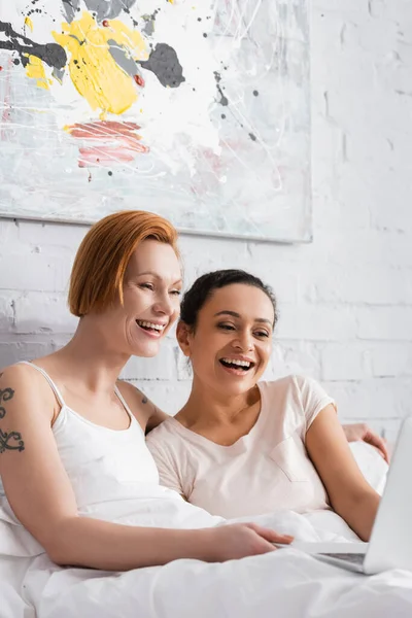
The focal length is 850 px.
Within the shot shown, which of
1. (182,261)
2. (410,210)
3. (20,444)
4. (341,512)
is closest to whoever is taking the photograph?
(20,444)

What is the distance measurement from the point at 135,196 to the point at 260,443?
2.08ft

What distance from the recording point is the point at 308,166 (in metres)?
2.24

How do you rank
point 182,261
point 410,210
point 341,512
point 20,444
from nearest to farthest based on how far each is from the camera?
1. point 20,444
2. point 341,512
3. point 182,261
4. point 410,210

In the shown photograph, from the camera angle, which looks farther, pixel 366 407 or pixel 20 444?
pixel 366 407

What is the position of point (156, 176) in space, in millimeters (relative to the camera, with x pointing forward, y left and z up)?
(1980, 117, 309)

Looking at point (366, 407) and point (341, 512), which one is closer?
point (341, 512)

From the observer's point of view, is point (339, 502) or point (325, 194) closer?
point (339, 502)

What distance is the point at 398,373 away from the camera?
7.95ft

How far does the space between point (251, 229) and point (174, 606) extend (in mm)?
1200

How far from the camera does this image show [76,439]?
1490 mm

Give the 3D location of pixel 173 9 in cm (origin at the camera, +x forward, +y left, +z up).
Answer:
(203, 8, 72)

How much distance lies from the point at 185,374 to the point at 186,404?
8.4 inches

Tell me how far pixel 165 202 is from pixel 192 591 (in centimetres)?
109

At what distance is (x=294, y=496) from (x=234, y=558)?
49 cm

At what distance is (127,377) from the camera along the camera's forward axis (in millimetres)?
1990

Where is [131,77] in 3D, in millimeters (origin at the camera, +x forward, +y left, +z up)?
(1955, 172, 533)

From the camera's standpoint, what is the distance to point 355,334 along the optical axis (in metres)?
2.36

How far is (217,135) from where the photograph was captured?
6.84 ft

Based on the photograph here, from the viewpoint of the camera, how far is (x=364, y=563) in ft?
3.47

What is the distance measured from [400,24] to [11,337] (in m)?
1.47

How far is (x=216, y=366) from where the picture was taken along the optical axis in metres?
1.79

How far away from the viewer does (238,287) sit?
1824 millimetres
